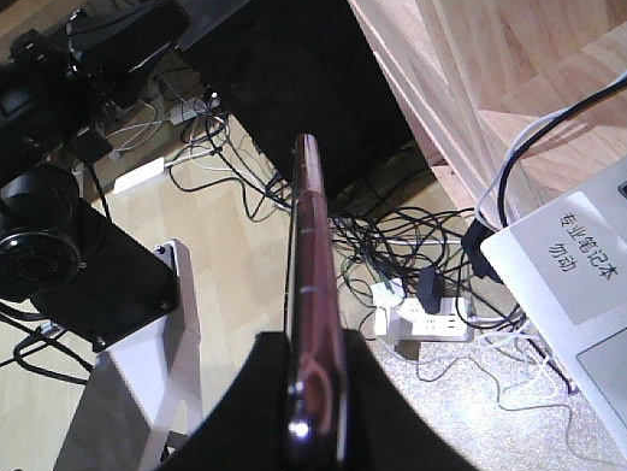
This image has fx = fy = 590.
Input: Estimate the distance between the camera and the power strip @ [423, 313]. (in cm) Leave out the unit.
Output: 128
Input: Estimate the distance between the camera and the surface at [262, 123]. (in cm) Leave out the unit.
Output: 138
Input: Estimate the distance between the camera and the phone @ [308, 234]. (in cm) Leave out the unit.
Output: 9
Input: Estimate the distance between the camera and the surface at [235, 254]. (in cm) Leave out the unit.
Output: 170
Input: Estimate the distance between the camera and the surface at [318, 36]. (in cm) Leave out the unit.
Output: 129
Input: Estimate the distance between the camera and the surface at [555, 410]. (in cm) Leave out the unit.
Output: 109
